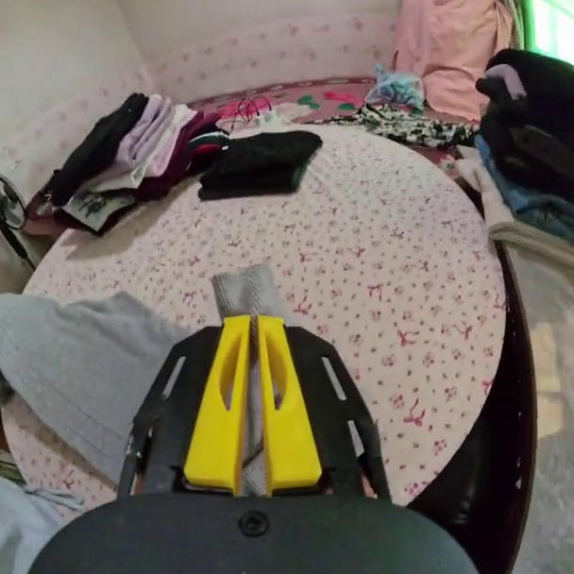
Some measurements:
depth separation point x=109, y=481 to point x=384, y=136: 665mm
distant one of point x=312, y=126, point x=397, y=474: point x=312, y=126
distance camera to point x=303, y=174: 695mm
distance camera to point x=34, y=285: 639mm
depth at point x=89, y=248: 677mm
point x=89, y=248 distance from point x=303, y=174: 683mm
